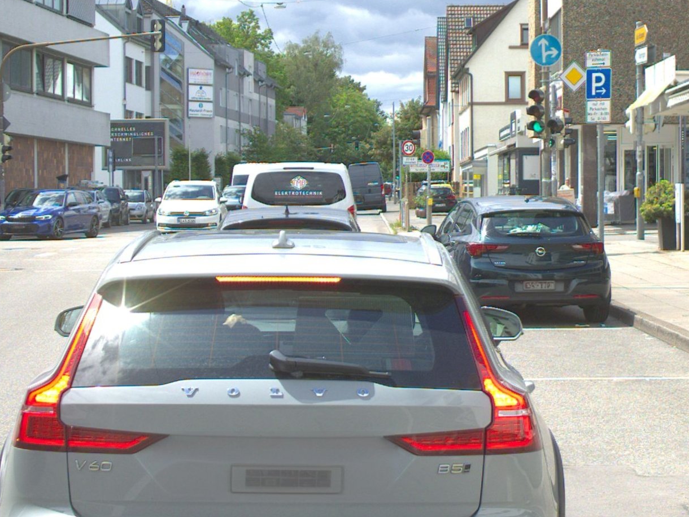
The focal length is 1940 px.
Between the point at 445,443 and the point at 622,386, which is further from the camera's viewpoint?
the point at 622,386

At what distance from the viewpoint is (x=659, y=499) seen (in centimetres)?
1043

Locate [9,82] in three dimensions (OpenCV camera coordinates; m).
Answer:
(-12.48, -6.52, 72.30)

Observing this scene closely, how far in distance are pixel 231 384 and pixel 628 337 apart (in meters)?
14.8

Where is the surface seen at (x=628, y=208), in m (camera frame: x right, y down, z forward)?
(8.09, -1.40, 55.07)

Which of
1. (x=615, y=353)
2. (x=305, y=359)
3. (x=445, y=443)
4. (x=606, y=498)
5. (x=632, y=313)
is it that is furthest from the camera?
(x=632, y=313)

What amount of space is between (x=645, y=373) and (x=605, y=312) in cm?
539

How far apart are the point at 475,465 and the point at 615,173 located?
48.6m

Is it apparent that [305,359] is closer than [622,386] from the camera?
Yes

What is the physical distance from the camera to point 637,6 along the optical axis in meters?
52.9

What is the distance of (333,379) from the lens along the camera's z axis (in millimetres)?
7344

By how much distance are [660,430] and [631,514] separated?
325cm

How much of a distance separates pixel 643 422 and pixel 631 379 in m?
2.87

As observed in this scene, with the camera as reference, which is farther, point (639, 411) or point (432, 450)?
point (639, 411)

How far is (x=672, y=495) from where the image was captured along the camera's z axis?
10.6 m

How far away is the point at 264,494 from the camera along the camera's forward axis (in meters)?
5.63

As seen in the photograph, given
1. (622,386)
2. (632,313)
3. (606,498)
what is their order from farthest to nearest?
1. (632,313)
2. (622,386)
3. (606,498)

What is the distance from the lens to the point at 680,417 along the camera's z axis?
14.0 meters

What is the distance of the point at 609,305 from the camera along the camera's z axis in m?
22.0

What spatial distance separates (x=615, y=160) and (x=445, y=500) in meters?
53.6

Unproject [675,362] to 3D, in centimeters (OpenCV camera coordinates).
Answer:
(308, 96, 1799)

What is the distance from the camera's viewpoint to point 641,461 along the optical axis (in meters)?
11.9

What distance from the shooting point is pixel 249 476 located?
576 centimetres
